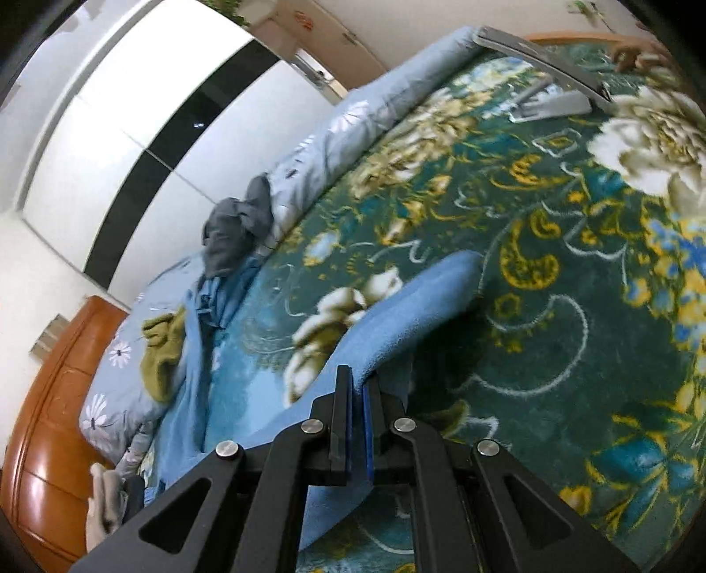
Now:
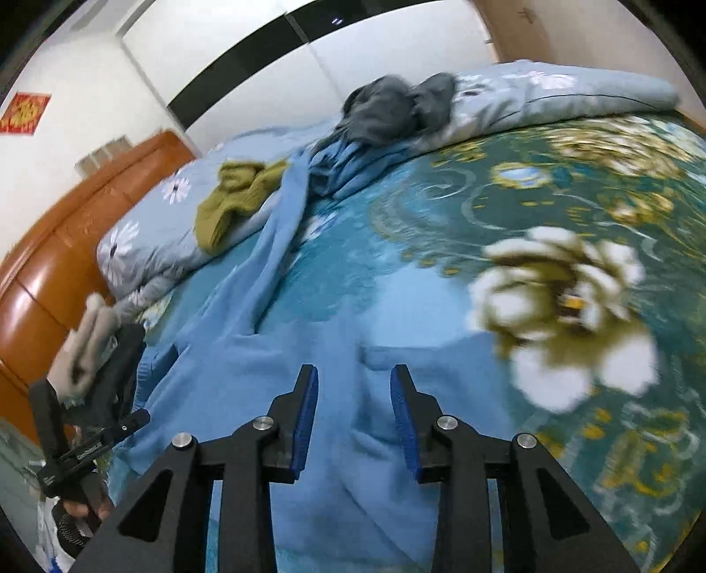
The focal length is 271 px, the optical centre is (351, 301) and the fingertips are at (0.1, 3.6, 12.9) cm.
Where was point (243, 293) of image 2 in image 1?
[184, 429]
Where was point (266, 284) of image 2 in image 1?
[194, 417]
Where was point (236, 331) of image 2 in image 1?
[189, 456]
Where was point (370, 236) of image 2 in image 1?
[242, 355]
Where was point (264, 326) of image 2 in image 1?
[206, 445]
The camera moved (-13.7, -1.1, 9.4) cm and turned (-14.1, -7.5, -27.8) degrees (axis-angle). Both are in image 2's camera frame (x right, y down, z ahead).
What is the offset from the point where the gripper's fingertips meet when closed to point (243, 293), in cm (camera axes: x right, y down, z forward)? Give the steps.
Match in image 1: (184, 429)
Lens distortion: too large to triangulate
Depth by eye ≈ 32.5 cm
Right of the camera ≈ -13.7 cm
Down from the camera ≈ -0.9 cm
Offset = (right, down, depth) − fingertips = (-13.7, -0.9, 32.5) − (0.1, 3.6, 12.9) = (-13.8, -4.5, 19.6) cm
Between the fingers? no
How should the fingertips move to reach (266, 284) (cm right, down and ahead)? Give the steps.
Match in image 1: (194, 417)
Lens distortion: too large to triangulate
Depth by eye ≈ 31.6 cm
Right of the camera ≈ -10.3 cm
Down from the camera ≈ -2.1 cm
Offset = (right, down, depth) − fingertips = (-10.3, -2.1, 31.6) − (0.1, 3.6, 12.9) = (-10.4, -5.7, 18.7) cm
Between the fingers? no
